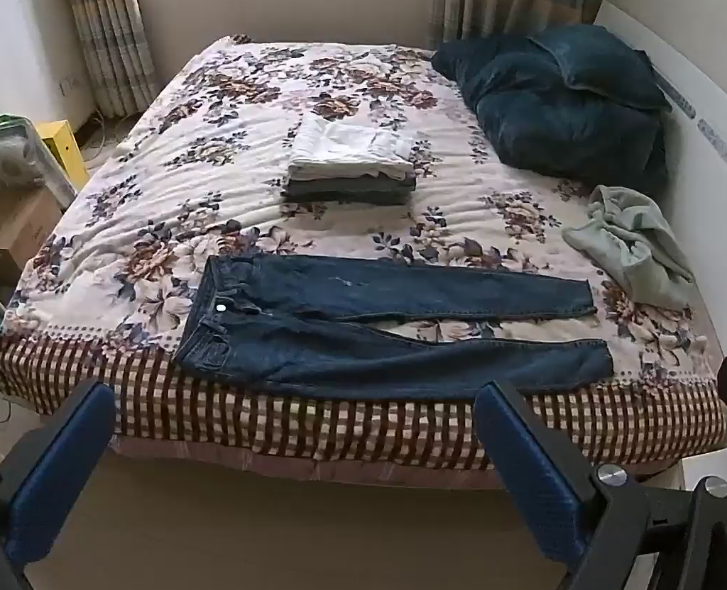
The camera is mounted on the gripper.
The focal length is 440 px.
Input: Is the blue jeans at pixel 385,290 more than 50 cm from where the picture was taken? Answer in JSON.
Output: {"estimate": true}
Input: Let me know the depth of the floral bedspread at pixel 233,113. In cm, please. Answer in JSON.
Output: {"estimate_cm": 150.7}
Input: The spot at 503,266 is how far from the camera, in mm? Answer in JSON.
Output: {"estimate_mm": 1095}
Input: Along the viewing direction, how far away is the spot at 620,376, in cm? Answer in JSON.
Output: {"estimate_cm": 89.8}
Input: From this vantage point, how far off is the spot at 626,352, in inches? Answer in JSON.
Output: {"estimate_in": 37.2}
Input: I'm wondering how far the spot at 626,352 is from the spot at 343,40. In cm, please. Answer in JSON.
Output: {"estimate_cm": 212.4}
